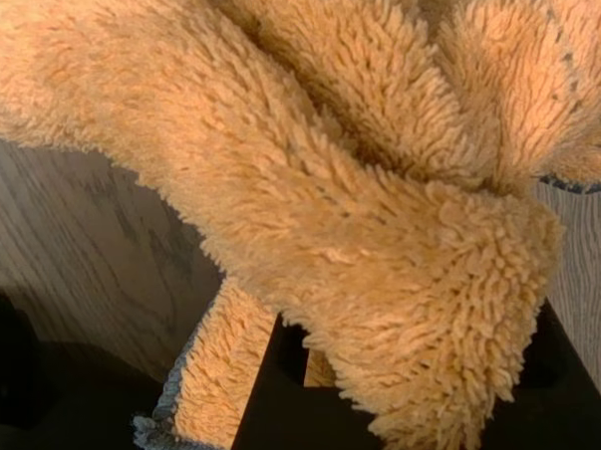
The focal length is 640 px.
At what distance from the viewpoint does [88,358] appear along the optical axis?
1.876 feet

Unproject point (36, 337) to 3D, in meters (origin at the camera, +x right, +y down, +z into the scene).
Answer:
(-0.223, 0.095, 0.564)

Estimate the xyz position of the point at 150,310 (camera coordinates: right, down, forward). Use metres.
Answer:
(-0.122, 0.069, 0.537)

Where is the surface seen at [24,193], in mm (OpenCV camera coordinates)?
(-206, -24, 499)

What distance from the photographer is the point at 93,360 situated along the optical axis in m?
0.572

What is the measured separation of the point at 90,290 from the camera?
0.535 meters

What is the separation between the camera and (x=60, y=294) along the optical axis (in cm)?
54.0

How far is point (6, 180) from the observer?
49.5cm

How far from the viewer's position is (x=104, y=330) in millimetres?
553

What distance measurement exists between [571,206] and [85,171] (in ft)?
1.157

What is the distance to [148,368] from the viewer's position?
0.569 metres

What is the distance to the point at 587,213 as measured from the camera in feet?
1.464

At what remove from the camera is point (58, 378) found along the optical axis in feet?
1.899
